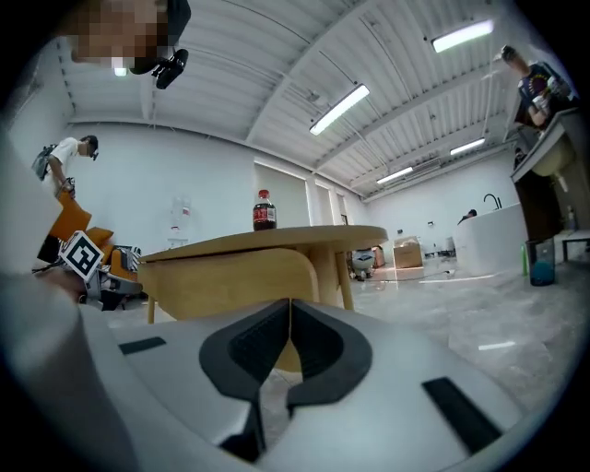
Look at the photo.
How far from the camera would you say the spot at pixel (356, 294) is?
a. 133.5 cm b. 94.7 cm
a.
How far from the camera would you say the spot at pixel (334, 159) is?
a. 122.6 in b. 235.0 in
a.
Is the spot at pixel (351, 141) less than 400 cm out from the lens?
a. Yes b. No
a.
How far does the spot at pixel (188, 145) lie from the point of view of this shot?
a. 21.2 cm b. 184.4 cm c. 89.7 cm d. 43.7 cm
b.
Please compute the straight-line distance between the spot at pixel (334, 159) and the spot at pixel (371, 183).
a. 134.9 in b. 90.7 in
b.
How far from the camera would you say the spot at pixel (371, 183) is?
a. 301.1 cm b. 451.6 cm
b.
